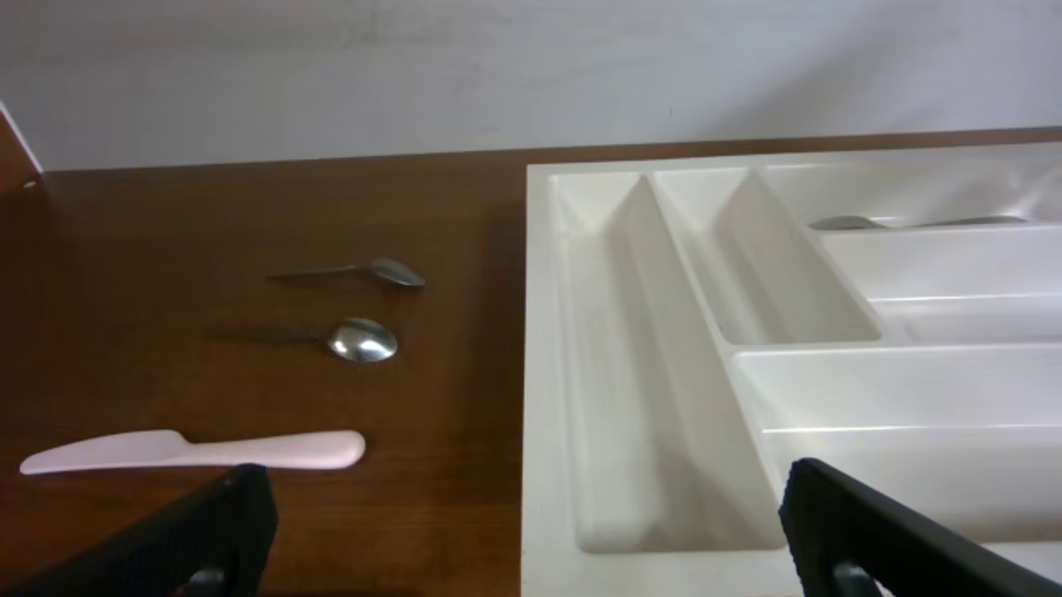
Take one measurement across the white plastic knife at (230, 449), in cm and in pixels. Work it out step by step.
Physical size ≈ 17.5 cm
Opposite edges: (38, 452), (363, 447)
Size in the image = sqrt((363 - 38)^2 + (452 - 447)^2) = 325 px
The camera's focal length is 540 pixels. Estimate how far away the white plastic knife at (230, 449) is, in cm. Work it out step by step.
Depth = focal length * physical size / size in the image = 540 * 17.5 / 325 = 29.1 cm
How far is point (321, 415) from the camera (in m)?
0.296
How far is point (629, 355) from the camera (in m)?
0.323
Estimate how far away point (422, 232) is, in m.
0.448
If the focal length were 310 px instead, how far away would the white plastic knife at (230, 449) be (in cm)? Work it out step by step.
Depth = focal length * physical size / size in the image = 310 * 17.5 / 325 = 16.7 cm
